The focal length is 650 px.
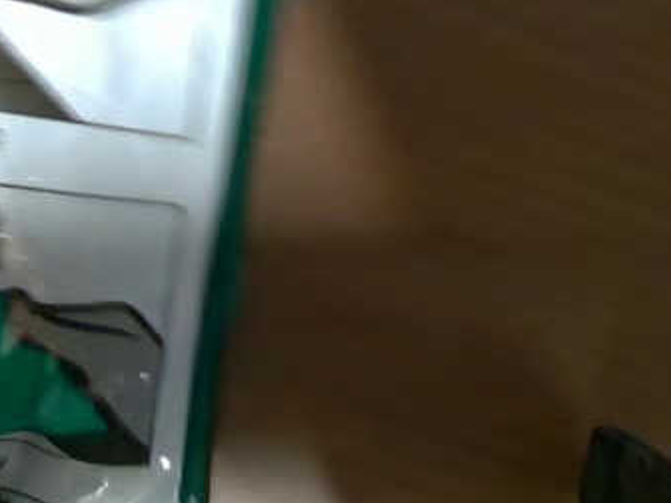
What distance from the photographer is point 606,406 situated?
101 millimetres

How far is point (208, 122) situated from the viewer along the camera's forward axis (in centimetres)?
9.2

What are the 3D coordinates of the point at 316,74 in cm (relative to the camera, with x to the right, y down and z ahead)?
(-0.3, -2.6, 9.5)

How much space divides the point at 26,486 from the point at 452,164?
79 millimetres

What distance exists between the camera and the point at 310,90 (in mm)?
95

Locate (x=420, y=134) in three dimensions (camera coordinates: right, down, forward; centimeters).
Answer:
(1.2, -1.7, 9.6)

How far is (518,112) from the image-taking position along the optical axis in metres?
0.097

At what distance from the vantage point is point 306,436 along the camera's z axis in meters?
0.098

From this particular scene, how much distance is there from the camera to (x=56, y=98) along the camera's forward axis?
88 mm

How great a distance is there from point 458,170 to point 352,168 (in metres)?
0.015

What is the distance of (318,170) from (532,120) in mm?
32

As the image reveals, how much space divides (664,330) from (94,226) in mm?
86

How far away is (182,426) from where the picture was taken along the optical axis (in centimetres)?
9.6

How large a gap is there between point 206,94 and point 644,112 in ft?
0.208

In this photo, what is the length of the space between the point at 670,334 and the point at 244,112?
0.071 metres

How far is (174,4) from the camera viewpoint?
90mm

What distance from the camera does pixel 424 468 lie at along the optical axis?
0.328ft

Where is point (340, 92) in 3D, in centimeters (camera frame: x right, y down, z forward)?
(0.1, -2.3, 9.5)
